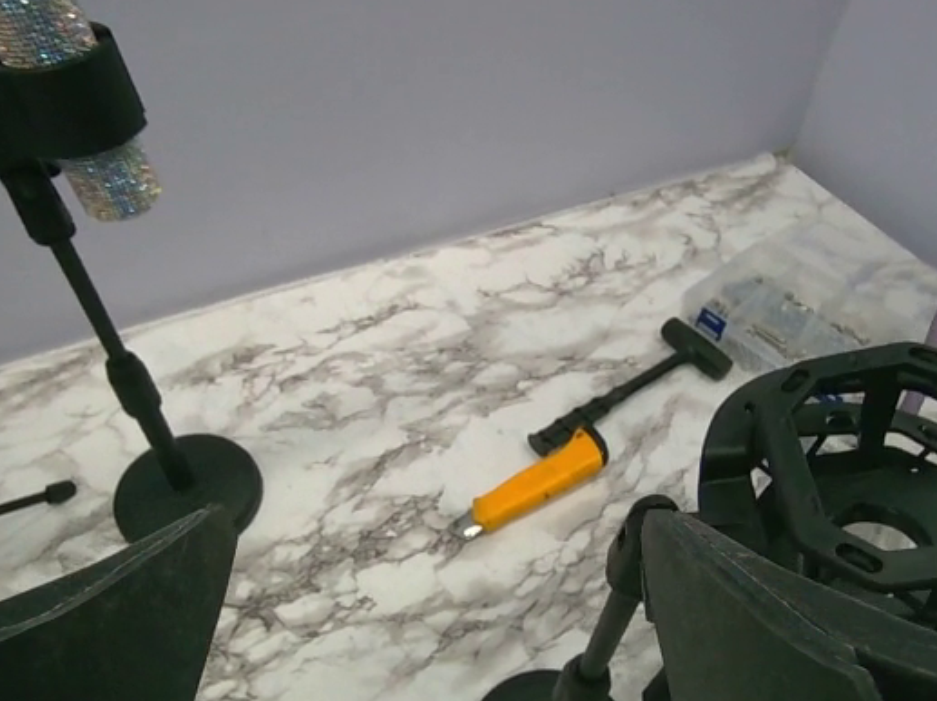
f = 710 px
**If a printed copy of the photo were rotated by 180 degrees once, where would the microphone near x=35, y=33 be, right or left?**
right

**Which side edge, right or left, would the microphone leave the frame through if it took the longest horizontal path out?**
right

